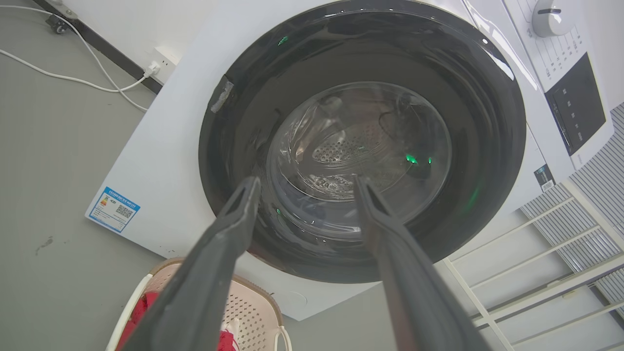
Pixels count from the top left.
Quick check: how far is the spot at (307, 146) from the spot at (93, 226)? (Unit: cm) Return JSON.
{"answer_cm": 50.3}
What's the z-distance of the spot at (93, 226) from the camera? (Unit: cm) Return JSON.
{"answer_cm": 50.5}
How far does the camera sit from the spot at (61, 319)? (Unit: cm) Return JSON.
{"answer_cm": 38.0}
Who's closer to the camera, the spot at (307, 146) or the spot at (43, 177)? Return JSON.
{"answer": "spot at (307, 146)"}
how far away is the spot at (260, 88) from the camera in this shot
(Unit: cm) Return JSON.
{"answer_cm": 30.9}
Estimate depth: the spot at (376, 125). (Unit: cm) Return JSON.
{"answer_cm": 39.8}
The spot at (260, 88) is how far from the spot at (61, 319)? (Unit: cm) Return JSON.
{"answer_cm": 51.9}
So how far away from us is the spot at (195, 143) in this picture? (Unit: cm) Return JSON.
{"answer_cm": 38.0}
